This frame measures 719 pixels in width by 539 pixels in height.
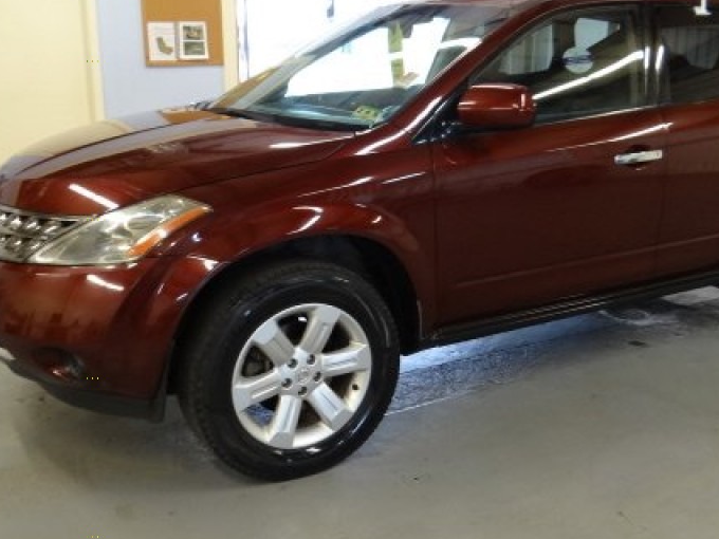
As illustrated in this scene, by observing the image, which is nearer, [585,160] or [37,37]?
[585,160]

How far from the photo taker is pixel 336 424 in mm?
2698

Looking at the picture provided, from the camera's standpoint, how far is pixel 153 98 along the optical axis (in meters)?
6.27

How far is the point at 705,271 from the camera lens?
347 centimetres

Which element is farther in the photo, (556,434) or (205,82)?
(205,82)

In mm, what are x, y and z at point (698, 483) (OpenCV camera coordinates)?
(1085, 686, 2612)

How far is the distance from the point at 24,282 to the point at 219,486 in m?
0.86

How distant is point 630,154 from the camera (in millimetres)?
3042

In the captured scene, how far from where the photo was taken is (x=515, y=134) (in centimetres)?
284

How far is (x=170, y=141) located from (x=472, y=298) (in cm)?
116

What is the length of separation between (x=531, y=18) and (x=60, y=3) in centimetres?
408

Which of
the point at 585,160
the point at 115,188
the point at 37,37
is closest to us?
the point at 115,188

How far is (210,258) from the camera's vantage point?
238 centimetres

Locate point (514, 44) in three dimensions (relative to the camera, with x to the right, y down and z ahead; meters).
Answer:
(0.54, -0.79, 2.88)

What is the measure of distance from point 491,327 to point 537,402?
1.46 ft

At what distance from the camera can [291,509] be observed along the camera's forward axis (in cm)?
253

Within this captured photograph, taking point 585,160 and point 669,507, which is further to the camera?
point 585,160

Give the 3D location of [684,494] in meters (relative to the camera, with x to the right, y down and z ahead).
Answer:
(1.02, 0.70, 2.55)

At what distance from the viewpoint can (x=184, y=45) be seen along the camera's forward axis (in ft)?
20.5

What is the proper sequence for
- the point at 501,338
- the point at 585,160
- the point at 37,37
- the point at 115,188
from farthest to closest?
the point at 37,37, the point at 501,338, the point at 585,160, the point at 115,188

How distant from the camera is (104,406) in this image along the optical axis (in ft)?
8.15

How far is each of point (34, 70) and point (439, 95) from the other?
13.5 ft

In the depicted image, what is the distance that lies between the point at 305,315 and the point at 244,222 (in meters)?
0.37
